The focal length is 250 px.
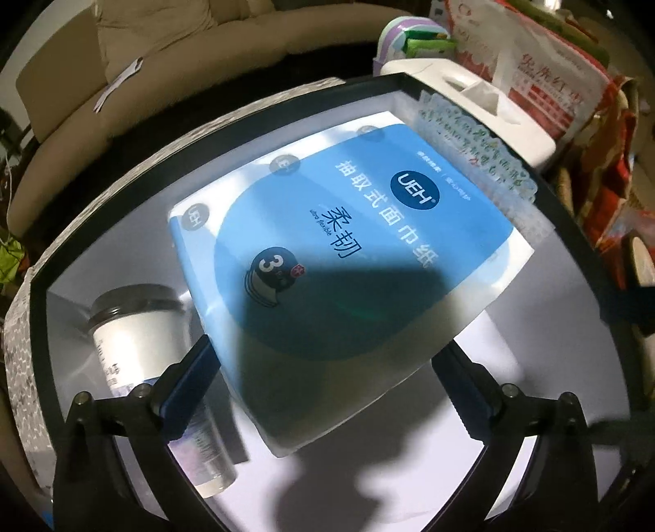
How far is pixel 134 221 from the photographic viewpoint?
0.130m

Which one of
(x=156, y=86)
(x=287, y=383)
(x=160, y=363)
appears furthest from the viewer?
(x=156, y=86)

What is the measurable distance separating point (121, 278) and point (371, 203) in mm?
191

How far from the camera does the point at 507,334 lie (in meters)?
0.179

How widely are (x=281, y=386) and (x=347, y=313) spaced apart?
0.044 m

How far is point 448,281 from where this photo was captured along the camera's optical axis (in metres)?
0.114

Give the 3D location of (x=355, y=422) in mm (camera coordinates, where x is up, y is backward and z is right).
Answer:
(-127, -171, 24)

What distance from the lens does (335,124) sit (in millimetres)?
155

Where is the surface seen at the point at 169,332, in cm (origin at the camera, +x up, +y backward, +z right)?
(-4.4, -13.3, -9.9)

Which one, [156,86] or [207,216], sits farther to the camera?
[156,86]

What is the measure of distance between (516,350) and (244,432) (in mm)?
252

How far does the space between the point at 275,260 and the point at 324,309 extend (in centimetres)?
3.4

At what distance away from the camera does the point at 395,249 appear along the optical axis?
0.122 meters

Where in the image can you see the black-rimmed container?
[573,229]

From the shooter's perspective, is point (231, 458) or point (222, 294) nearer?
point (222, 294)

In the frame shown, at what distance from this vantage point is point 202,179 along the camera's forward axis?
0.138 m

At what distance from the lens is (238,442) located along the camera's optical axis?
163 millimetres

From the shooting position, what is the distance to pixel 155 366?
0.389ft

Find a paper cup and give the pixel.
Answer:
(143, 327)
